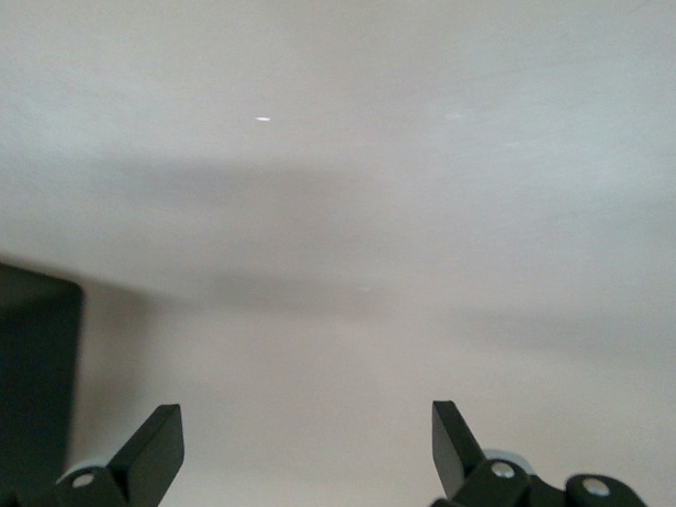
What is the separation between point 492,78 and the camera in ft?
0.97

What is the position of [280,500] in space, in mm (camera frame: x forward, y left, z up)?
(382, 52, -225)

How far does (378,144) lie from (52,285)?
0.899ft

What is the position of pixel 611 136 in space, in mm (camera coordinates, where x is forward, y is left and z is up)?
(296, -192, 82)

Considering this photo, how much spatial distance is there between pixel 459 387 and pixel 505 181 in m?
0.17

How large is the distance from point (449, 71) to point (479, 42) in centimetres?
2.7

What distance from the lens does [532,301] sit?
324 mm

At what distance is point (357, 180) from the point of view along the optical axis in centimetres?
31.8

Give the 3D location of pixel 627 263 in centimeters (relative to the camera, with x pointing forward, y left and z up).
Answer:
(31.2, -21.4, -0.8)

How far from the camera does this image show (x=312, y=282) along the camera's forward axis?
33.7cm

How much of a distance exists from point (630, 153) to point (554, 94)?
0.222 feet

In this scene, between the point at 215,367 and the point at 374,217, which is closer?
the point at 374,217

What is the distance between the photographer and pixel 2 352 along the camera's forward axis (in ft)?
0.85

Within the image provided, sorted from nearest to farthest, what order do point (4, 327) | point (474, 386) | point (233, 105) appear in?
point (4, 327), point (233, 105), point (474, 386)

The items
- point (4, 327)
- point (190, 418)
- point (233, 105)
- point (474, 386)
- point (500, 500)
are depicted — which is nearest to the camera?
point (500, 500)

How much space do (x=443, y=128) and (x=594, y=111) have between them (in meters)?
0.10

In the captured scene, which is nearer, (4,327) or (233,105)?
(4,327)

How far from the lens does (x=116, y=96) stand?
321mm

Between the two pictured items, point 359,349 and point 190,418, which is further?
point 190,418

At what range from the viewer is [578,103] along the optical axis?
294 millimetres

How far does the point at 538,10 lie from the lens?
285mm

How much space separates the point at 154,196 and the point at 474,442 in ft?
0.99

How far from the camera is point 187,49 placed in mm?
310
